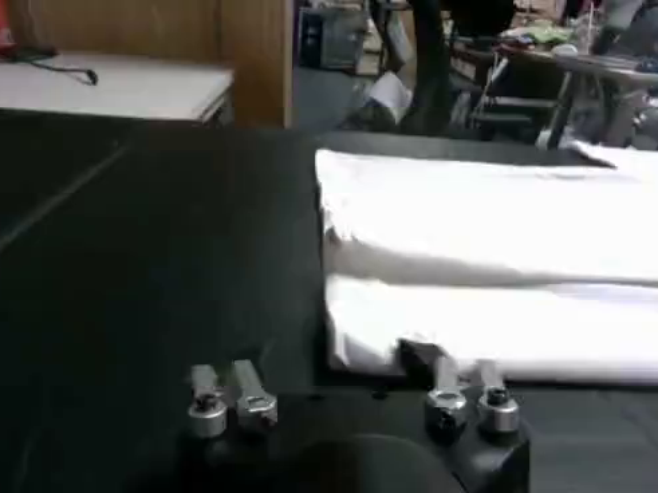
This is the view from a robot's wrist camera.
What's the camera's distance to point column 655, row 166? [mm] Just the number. 562
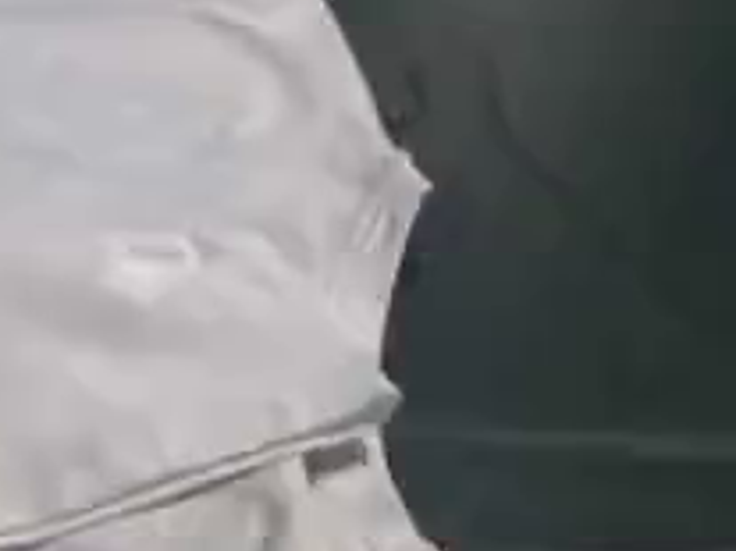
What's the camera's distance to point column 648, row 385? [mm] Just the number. 329
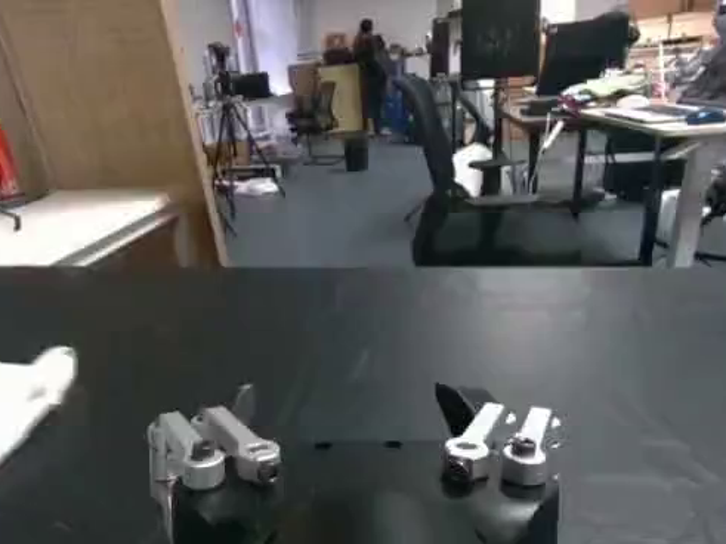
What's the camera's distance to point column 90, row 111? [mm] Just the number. 1409
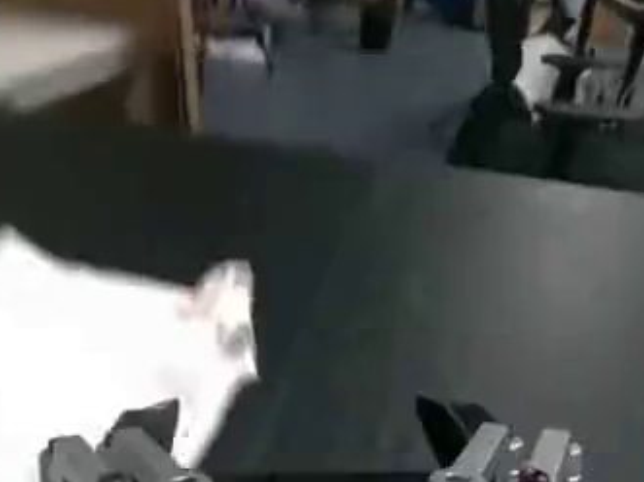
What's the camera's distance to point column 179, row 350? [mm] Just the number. 299
